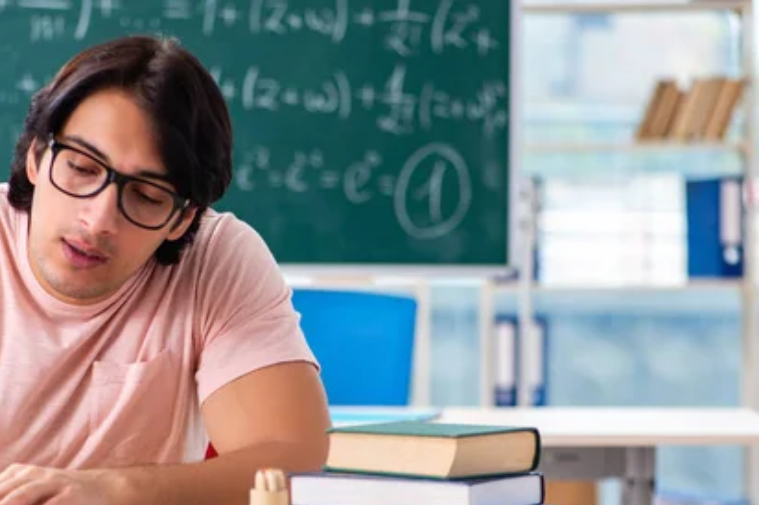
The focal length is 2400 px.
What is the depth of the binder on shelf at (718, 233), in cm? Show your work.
Opposite edges: (715, 177), (716, 278)
Actual span ≈ 27.3 cm
Span in the image = √((716 − 715)² + (278 − 177)²) = 101 px
Distance from the camera = focal length × actual span / span in the image = 2400 × 27.3 / 101 = 648.7 cm
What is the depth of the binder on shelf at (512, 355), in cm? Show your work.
Opposite edges: (511, 315), (511, 406)
Actual span ≈ 24.6 cm
Span in the image = 406 − 315 = 91 px
Distance from the camera = focal length × actual span / span in the image = 2400 × 24.6 / 91 = 648.8 cm
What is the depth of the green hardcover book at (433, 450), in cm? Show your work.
Opposite edges: (329, 443), (540, 455)
Actual span ≈ 19.2 cm
Span in the image = √((540 − 329)² + (455 − 443)²) = 211 px
Distance from the camera = focal length × actual span / span in the image = 2400 × 19.2 / 211 = 218.4 cm
